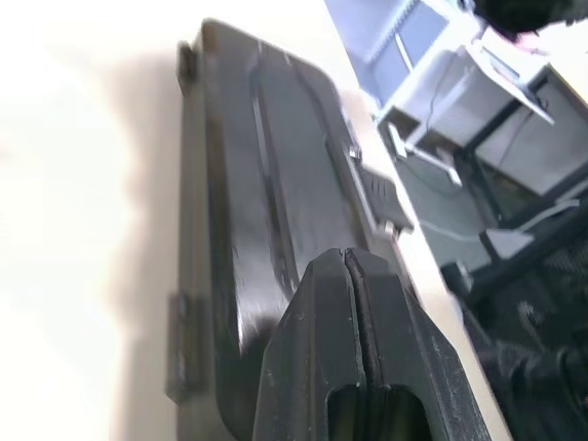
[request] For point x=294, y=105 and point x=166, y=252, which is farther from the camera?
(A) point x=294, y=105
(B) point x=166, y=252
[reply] A
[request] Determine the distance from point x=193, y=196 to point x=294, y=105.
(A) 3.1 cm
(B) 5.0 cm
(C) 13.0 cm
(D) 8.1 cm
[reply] D
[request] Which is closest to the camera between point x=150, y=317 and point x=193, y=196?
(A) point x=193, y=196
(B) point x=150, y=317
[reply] B
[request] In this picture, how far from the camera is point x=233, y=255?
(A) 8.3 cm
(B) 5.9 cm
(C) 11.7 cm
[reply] C
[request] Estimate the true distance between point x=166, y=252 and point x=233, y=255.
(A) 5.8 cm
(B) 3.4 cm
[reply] B
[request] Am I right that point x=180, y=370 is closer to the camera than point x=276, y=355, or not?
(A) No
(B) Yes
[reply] A
